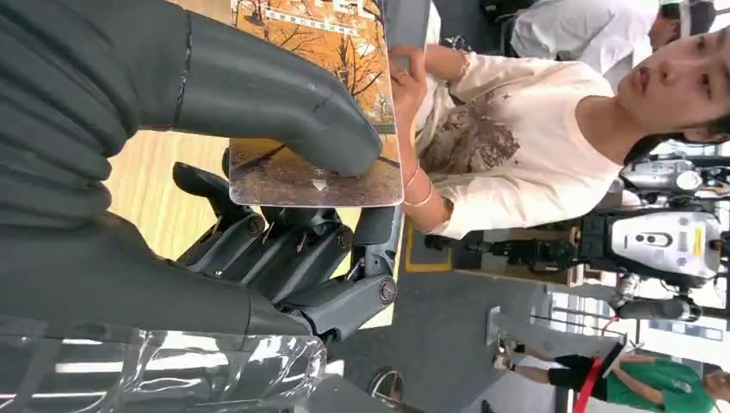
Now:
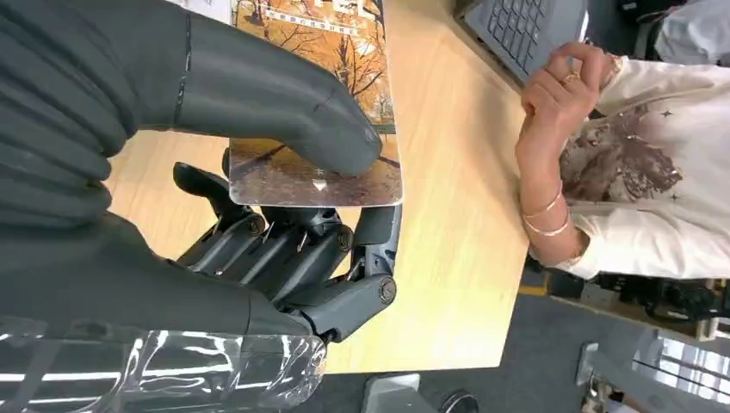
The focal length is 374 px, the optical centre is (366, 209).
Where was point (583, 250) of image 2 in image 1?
[449, 215]
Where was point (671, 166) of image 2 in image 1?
[511, 138]
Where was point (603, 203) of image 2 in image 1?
[467, 174]
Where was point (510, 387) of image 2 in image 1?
[430, 358]
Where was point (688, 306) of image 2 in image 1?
[556, 259]
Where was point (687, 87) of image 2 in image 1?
[518, 75]
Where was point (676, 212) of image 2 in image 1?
[516, 173]
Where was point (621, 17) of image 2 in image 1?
[486, 18]
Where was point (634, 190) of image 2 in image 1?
[489, 160]
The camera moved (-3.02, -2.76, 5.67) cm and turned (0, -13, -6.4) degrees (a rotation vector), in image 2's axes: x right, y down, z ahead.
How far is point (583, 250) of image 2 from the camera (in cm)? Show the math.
Match in image 1: (449, 215)
Lens distortion: small
Without the rotation = (449, 215) rotated by (0, 13, 6.4) degrees = (543, 230)
Parallax in x = 543 - 583 = -40 px
Pixels from centre = 543 - 366 = 177 px
Depth = (focal length * move right - pixels from centre * move ahead) / parallax = (374 * (-3.02) - 177 * 5.67) / (-40) = (-1129.48 - 1003.59) / (-40) = -2133.07 / (-40) = 53.3 cm
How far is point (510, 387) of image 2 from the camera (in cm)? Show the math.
Match in image 1: (430, 358)
Lens distortion: small
Without the rotation = (430, 358) rotated by (0, 13, 6.4) degrees = (504, 379)
Parallax in y = 379 - 387 = -8 px, too small to triangulate
Depth by eye ~ 213.5 cm
